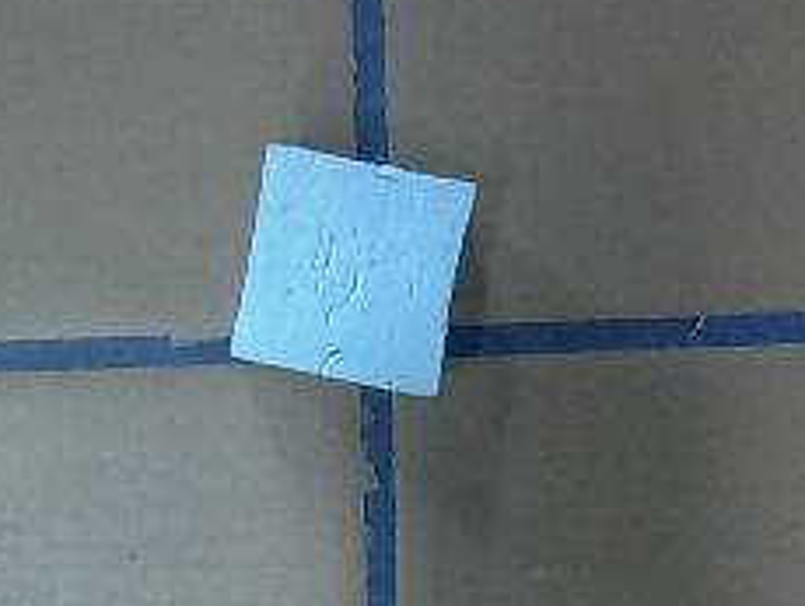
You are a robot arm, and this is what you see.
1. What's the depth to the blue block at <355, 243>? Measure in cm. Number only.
45.9
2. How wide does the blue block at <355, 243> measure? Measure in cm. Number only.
5.7
